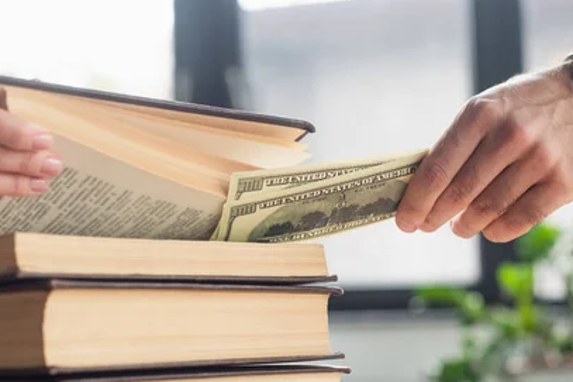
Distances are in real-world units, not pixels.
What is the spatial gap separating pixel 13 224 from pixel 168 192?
0.11 m

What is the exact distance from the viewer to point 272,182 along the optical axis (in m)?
0.70

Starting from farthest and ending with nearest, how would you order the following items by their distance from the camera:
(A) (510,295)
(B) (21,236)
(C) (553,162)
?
(A) (510,295)
(C) (553,162)
(B) (21,236)

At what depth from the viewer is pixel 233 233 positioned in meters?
0.74

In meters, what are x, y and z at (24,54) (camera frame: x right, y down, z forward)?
(-0.95, -0.49, 3.63)

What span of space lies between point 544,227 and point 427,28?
0.90 meters

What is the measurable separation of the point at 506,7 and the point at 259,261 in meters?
2.92

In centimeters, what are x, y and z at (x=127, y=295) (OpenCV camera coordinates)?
(-10, 7, 65)

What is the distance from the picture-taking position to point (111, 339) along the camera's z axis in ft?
2.11

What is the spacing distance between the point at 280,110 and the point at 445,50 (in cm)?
62

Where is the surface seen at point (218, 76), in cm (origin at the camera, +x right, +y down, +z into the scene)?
(-24, -40, 359)

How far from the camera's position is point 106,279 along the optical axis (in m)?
0.64

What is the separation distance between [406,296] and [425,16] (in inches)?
38.8

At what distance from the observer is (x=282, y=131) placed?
0.75 m

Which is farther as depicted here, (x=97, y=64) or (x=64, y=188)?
(x=97, y=64)

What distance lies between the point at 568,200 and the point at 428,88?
263 centimetres

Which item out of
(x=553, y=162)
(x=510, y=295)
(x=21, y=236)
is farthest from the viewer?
(x=510, y=295)

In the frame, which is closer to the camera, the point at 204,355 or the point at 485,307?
the point at 204,355

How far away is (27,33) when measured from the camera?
3.64 m

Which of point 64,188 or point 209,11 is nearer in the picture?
point 64,188

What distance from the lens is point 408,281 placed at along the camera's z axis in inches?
139

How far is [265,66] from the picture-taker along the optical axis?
3668 mm

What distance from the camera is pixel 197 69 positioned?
360cm
